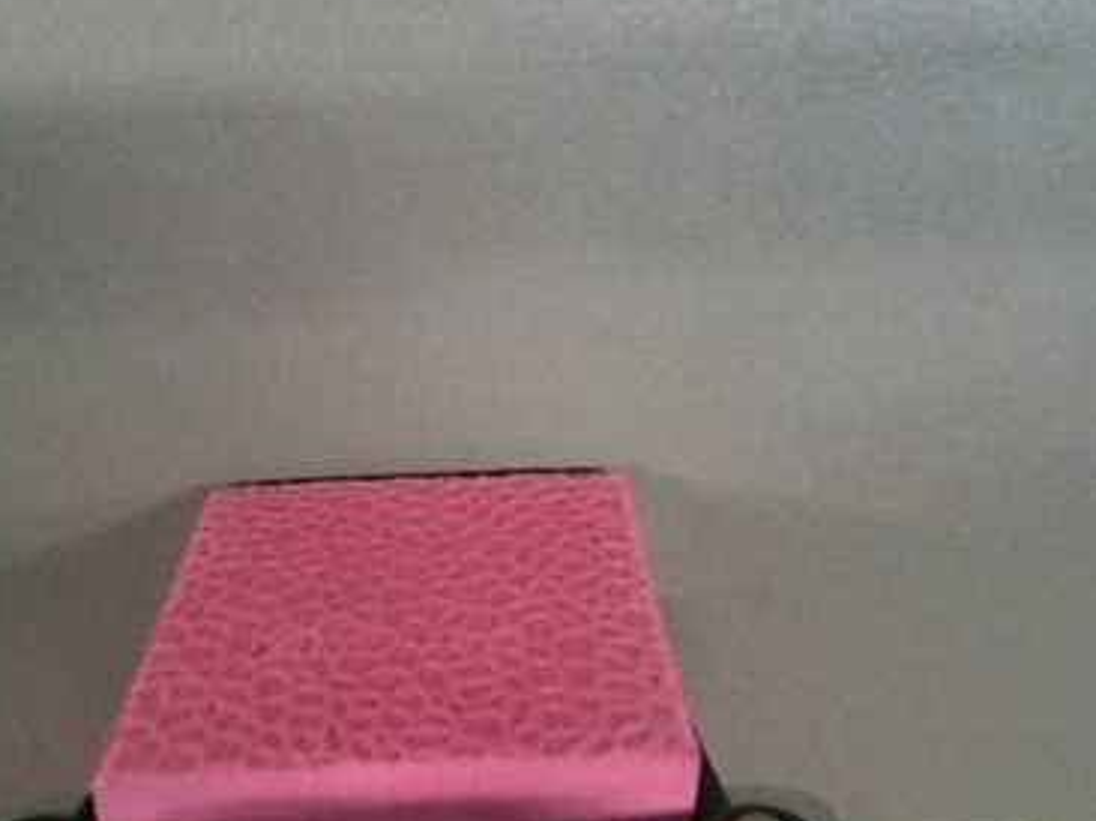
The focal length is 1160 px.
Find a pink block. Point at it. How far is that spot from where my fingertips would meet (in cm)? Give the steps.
Where the fingertips would meet: pixel (421, 714), depth ≈ 16.4 cm
Pink block: pixel (393, 780), depth ≈ 11.0 cm
Forward = object depth - fingertip depth = 11.0 - 16.4 = -5.4 cm
Right of the fingertips ≈ 0.1 cm
Down from the fingertips ≈ -1.3 cm
Straight-line distance = sqrt(forward^2 + right^2 + down^2) = sqrt((-5.4)^2 + 0.1^2 + (-1.3)^2) = 5.6 cm
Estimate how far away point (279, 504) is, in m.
0.162
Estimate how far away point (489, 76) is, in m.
0.158
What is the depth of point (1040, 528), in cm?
18.0
